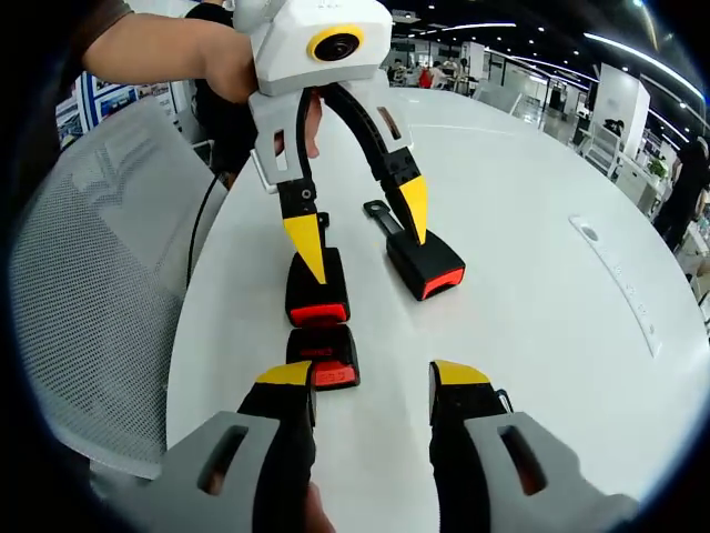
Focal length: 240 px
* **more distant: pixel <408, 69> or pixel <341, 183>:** Pixel <408, 69>
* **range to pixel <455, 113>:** 27.4 inches
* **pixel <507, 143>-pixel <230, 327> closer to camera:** Pixel <230, 327>
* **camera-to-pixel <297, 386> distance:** 3.2 inches
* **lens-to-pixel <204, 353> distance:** 6.5 inches
